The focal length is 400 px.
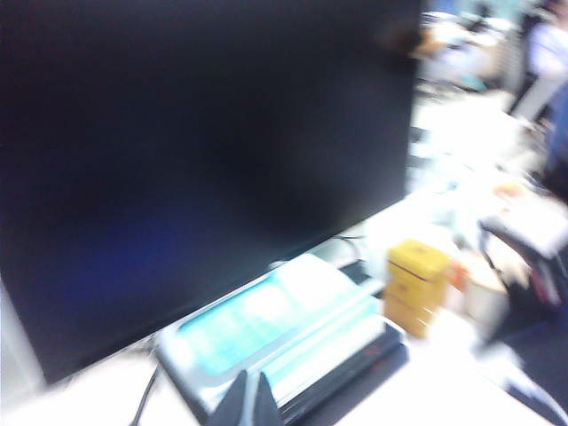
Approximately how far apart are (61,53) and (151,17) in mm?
70

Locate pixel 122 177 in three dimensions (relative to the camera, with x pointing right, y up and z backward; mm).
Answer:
(-141, 30, -338)

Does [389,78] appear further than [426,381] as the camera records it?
No

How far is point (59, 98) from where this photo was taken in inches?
11.41

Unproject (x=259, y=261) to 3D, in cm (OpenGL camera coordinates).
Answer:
(-3.8, -5.6, -47.5)

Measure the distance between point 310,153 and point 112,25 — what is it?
0.235 meters

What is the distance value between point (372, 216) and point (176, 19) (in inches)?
14.66

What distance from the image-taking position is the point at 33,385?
0.575 metres

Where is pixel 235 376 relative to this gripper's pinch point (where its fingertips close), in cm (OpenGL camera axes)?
(-5.4, -14.7, -36.4)

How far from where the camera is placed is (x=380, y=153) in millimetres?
539

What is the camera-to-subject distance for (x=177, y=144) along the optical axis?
1.169 feet

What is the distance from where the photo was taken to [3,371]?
545 mm

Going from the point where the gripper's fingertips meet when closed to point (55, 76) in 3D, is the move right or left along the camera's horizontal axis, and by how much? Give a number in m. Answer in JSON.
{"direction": "left", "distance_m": 0.156}

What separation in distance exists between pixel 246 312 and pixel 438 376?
28.1cm

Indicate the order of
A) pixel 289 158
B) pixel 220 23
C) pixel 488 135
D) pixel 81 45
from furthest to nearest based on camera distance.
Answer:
pixel 488 135 → pixel 289 158 → pixel 220 23 → pixel 81 45

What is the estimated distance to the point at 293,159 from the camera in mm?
447

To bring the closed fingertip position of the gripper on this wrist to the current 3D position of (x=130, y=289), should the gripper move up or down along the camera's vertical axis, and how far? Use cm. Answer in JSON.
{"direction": "down", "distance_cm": 3.3}

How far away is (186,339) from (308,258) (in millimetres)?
228

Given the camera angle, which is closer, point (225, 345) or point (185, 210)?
point (185, 210)

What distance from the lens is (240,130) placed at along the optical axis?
1.285 ft

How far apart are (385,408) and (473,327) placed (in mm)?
213

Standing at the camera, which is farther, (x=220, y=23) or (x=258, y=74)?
(x=258, y=74)

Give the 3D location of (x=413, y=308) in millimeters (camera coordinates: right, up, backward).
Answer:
(183, -142, -608)

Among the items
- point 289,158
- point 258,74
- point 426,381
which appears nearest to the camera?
point 258,74

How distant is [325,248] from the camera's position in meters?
0.821

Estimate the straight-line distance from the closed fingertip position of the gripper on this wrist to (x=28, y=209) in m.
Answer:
0.283

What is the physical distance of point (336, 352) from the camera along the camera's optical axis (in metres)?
0.529
